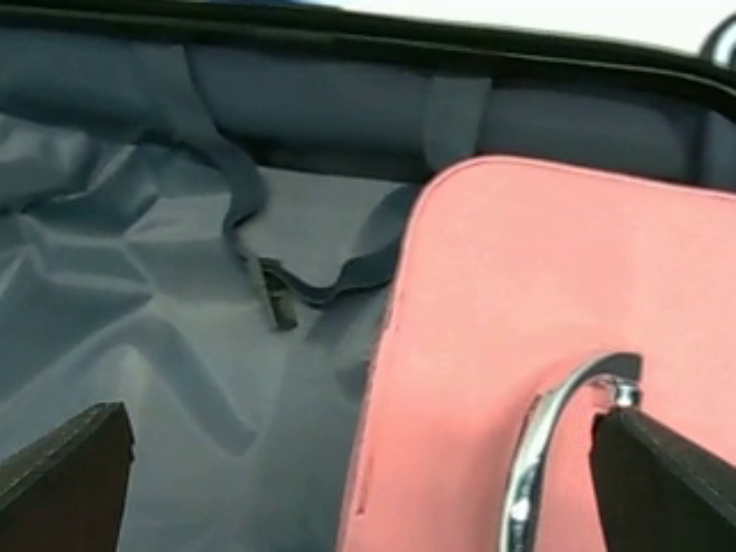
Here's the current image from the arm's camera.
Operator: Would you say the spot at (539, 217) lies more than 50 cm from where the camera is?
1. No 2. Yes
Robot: 1. No
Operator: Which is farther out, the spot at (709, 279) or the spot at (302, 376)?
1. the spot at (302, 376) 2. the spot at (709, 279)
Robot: 1. the spot at (302, 376)
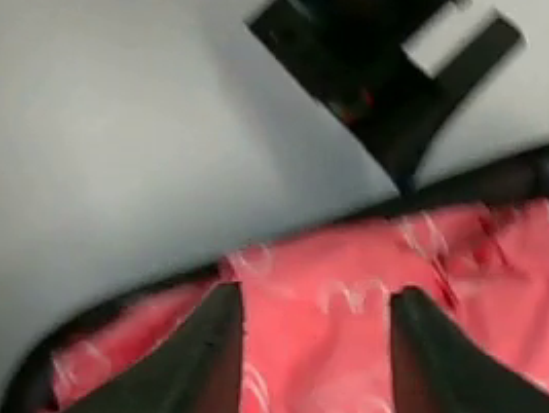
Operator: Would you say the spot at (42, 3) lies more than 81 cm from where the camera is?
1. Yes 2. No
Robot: 2. No
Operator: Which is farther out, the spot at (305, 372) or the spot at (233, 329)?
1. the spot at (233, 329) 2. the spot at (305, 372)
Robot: 2. the spot at (305, 372)
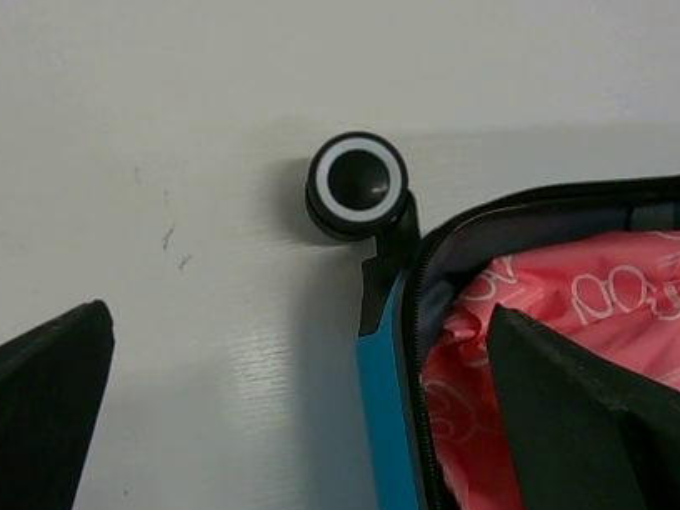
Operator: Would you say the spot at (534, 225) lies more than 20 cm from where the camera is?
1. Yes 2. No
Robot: 1. Yes
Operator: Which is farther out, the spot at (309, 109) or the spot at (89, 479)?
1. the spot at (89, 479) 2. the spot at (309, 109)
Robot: 2. the spot at (309, 109)
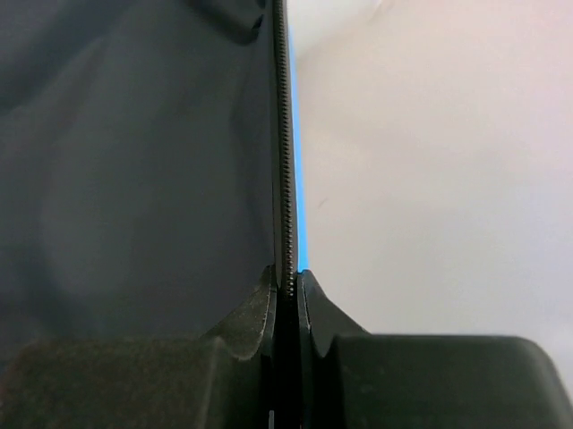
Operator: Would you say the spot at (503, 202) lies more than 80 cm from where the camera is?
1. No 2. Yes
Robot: 1. No
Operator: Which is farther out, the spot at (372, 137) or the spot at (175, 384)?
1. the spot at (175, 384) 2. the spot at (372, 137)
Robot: 2. the spot at (372, 137)
